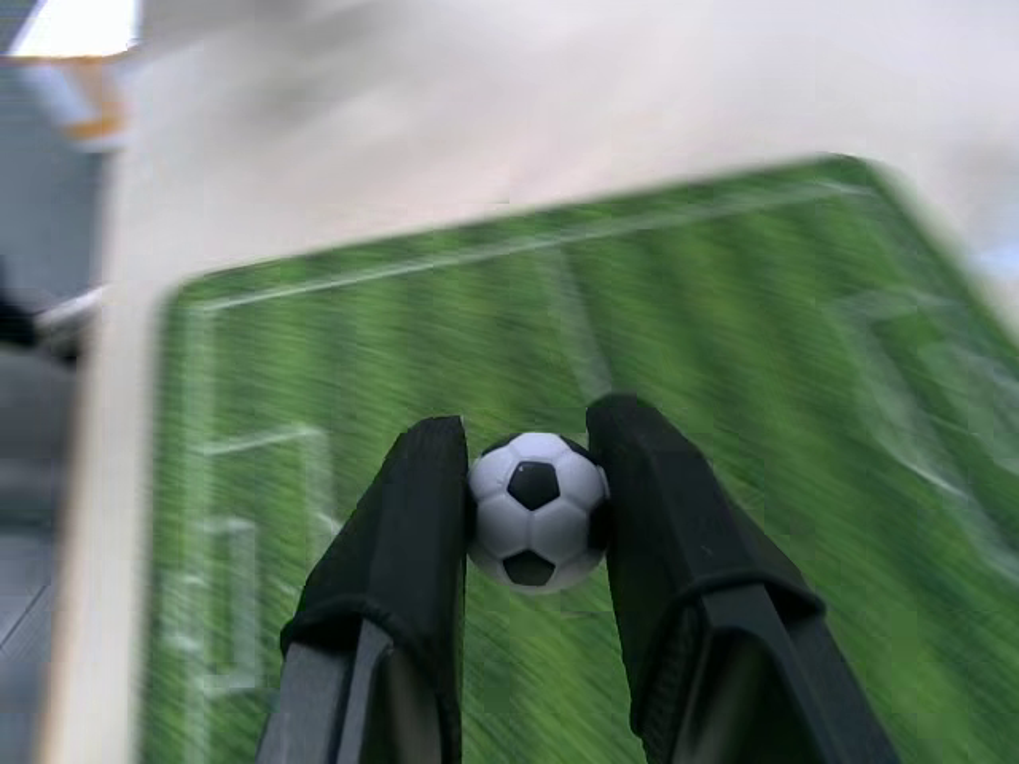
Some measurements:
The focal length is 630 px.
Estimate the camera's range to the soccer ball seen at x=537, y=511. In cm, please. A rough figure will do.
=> Looks like 8 cm.
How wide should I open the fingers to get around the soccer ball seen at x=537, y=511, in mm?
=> Best guess: 16 mm.
